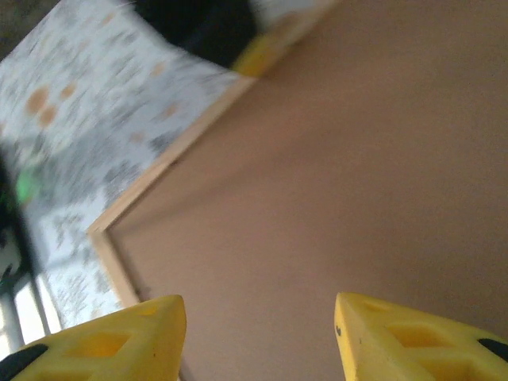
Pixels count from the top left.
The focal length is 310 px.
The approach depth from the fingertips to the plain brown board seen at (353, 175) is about 121 millimeters.
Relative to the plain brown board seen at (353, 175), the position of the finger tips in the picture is lower.
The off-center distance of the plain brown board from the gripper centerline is 65 millimeters right.
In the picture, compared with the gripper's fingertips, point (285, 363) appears lower.
